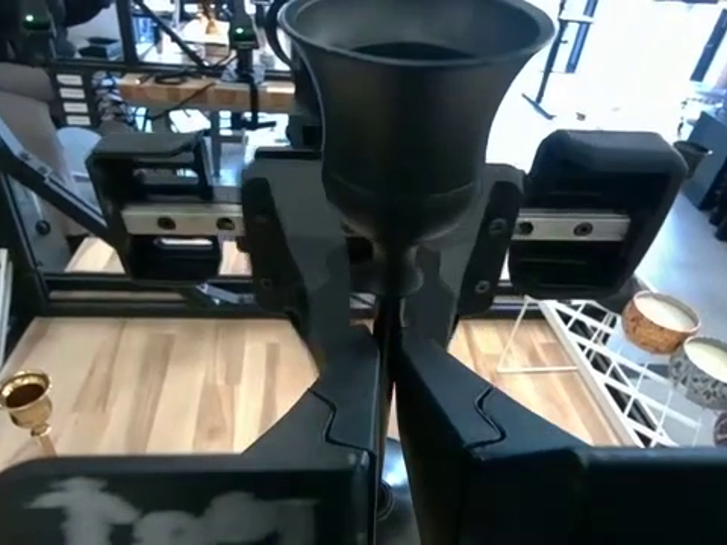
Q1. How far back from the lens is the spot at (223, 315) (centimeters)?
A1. Approximately 66.0 centimeters.

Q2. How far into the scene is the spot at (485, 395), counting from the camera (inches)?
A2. Around 2.9 inches.

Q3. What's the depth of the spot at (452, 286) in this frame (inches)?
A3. It's 5.1 inches away.

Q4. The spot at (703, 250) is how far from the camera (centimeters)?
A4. 265.9 centimeters or so.

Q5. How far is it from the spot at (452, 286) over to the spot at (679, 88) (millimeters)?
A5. That's roughly 4772 millimeters.

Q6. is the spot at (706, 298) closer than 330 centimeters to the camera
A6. yes

